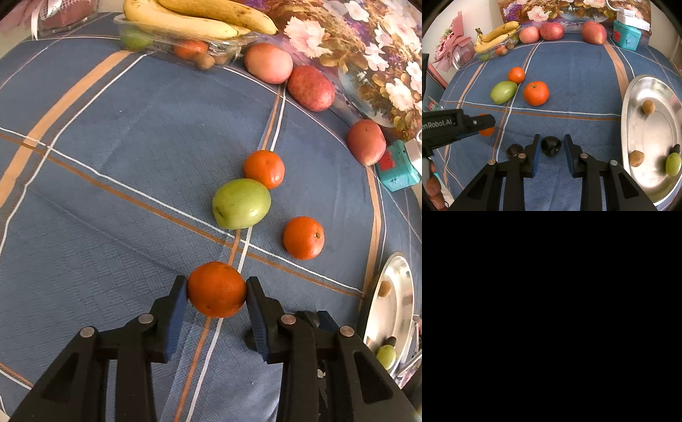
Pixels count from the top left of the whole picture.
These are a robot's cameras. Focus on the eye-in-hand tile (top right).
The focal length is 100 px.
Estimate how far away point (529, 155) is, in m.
0.078
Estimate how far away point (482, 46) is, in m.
0.235
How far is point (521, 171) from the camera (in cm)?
6.1
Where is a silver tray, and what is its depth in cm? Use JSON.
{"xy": [628, 100], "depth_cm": 10.2}
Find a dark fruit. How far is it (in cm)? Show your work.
Position in the image: (551, 146)
Edges: (545, 155), (555, 136)
Size in pixels = sqrt((555 - 545)^2 + (155 - 136)^2) = 21 px
True size: about 2.6 cm
Depth = focal length * true size / size in pixels = 100 * 2.6 / 21 = 12.4 cm
